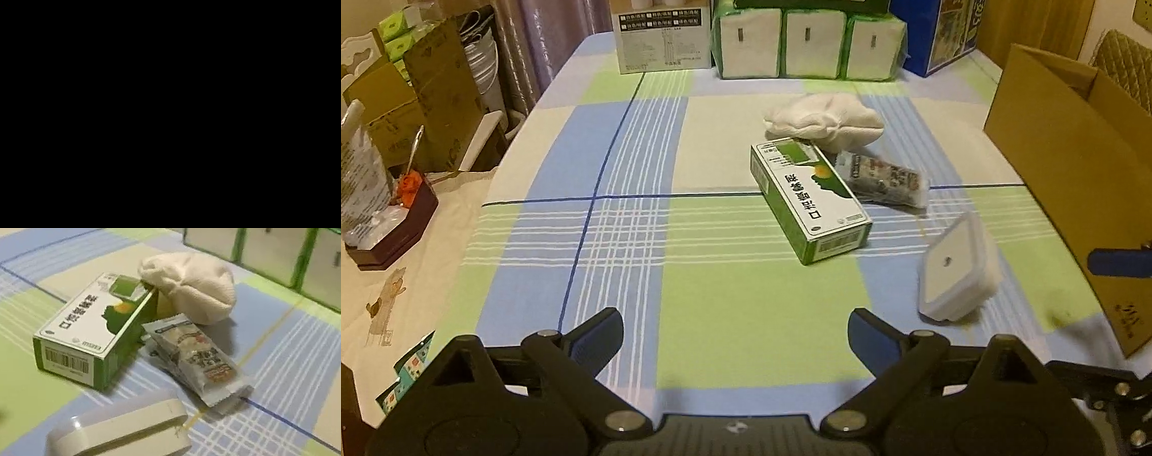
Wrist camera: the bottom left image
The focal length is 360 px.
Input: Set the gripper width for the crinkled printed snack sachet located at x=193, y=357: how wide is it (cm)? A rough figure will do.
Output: About 4 cm, judging by the image.
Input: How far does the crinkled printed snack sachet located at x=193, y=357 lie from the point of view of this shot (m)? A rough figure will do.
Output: I'd estimate 0.24 m.
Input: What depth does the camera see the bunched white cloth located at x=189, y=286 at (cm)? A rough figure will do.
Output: Roughly 27 cm.
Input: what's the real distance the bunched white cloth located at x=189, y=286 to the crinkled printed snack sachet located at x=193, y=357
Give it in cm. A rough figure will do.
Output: Around 6 cm, point to point.
